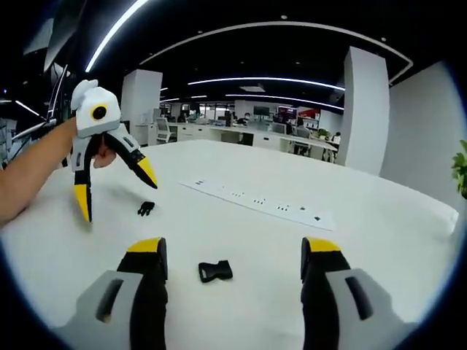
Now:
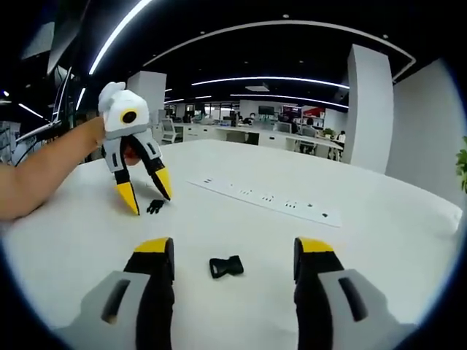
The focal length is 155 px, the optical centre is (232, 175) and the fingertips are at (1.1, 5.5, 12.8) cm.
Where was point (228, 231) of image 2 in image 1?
[218, 234]
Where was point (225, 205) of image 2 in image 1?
[215, 208]
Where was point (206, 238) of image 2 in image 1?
[196, 242]
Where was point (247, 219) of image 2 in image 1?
[238, 222]
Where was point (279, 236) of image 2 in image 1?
[272, 240]
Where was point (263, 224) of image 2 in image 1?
[254, 227]
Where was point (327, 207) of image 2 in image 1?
[320, 209]
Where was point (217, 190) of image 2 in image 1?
[209, 192]
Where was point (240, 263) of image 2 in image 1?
[229, 268]
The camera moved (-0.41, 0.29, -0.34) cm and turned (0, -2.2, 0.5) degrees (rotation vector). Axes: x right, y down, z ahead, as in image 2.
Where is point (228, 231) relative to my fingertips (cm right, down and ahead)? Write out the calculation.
In image 1: (218, 234)
Lens distortion: small
Corrected for the turn = (218, 234) rotated by (0, 2.2, -0.5) degrees = (224, 234)
Shift in x = 224 - 228 = -4 px, too small to triangulate
Depth by eye ≈ 18.0 cm
Right of the camera ≈ -0.5 cm
Down from the camera ≈ 6.9 cm
Offset = (right, down, depth) - fingertips = (-0.5, 6.9, 18.0) - (1.1, 5.5, 12.8) = (-1.6, 1.4, 5.2) cm
Between the fingers? no
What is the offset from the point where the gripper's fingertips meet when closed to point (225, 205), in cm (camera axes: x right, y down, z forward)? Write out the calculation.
In image 1: (215, 208)
Lens distortion: small
Corrected for the turn = (215, 208) rotated by (0, 2.2, -0.5) degrees = (221, 208)
Shift in x = 221 - 225 = -4 px, too small to triangulate
Depth by eye ≈ 23.7 cm
Right of the camera ≈ -1.2 cm
Down from the camera ≈ 4.8 cm
Offset = (right, down, depth) - fingertips = (-1.2, 4.8, 23.7) - (1.1, 5.5, 12.8) = (-2.3, -0.7, 10.9) cm
Between the fingers? no
